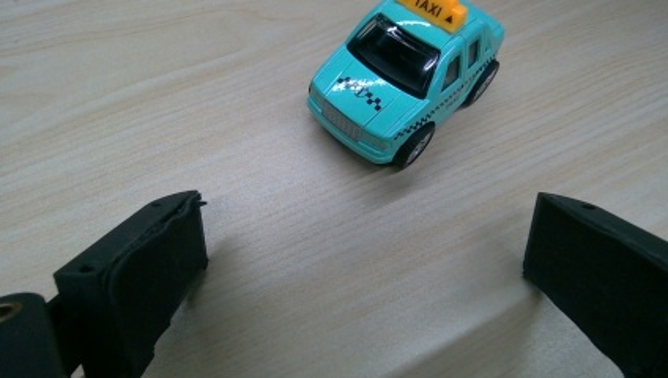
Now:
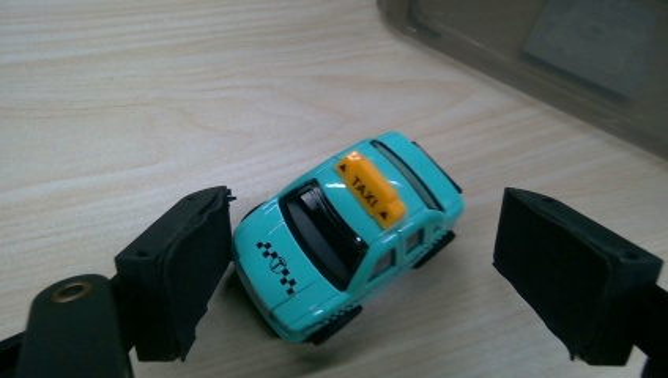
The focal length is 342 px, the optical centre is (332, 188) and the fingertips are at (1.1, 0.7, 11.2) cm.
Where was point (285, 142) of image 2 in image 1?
[345, 19]
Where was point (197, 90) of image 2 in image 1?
out of view
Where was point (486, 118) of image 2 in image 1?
out of view
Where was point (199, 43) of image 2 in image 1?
out of view
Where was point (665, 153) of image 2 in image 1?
out of view
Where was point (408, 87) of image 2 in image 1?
out of view
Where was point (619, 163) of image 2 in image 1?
out of view
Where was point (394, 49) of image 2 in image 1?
out of view
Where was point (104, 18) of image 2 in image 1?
out of view
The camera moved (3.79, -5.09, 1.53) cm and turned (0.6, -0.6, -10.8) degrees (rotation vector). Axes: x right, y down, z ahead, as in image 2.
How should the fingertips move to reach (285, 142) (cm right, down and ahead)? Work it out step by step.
Match in image 1: (345, 19)
Lens distortion: small
Without the rotation = (345, 19) rotated by (-0.6, 0.6, 10.8) degrees = (379, 29)
Shift in y = 29 - 142 = -113 px
Pixels from centre = 29 - 188 = -159 px
Depth = (focal length * move down - pixels from centre * move ahead) / shift = (342 * (-5.09) - (-159) * 1.53) / (-113) = (-1740.78 - (-243.27)) / (-113) = -1497.51 / (-113) = 13.3 cm
Right of the camera = (x - centre x) * depth / focal length = (285 - 332) * 13.3 / 342 = -1.8 cm
Down from the camera = (y - centre y) * depth / focal length = (142 - 188) * 13.3 / 342 = -1.8 cm
Offset = (right, down, depth) - fingertips = (-1.8, -1.8, 13.3) - (1.1, 0.7, 11.2) = (-2.9, -2.5, 2.1) cm
Is that point where the fingertips would close? no
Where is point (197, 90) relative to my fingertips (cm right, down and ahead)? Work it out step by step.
Match in image 1: out of view, so can't triangulate
Depth ~ 13.8 cm
Right of the camera = (x - centre x) * depth / focal length = (197 - 332) * 13.8 / 342 = -5.4 cm
Down from the camera = (y - centre y) * depth / focal length = (90 - 188) * 13.8 / 342 = -4.0 cm
Offset = (right, down, depth) - fingertips = (-5.4, -4.0, 13.8) - (1.1, 0.7, 11.2) = (-6.5, -4.7, 2.6) cm
Is that point where the fingertips would close? no
